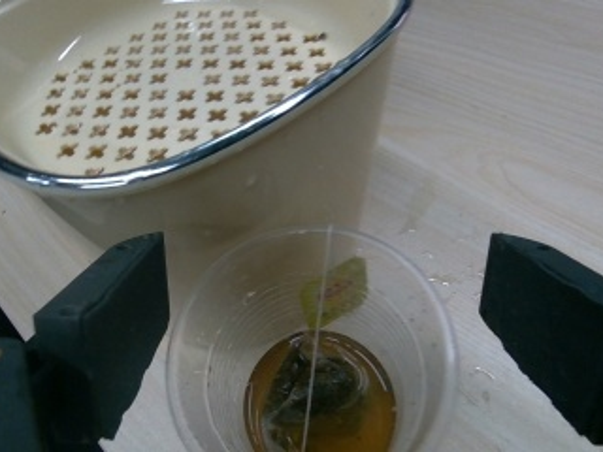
In this photo, does the surface at [481, 172] lie less than 0.6 m from the point the shot was taken from?
1: No
2: Yes
Answer: 2
In this photo, does the surface at [308, 356] lie less than 0.1 m from the point the shot was taken from?
1: No
2: Yes
Answer: 1
In this photo, does the surface at [360, 112] lie less than 0.08 m from the point the shot was taken from?
1: Yes
2: No
Answer: 2
